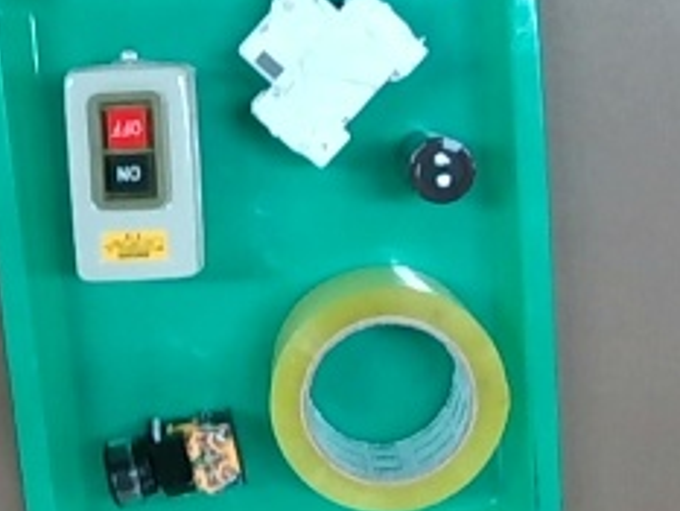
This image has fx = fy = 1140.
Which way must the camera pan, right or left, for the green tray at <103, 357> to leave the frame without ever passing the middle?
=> right
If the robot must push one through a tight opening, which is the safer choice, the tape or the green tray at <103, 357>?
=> the tape
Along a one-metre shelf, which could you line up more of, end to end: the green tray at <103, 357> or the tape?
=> the tape
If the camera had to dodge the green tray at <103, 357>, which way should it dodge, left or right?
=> right
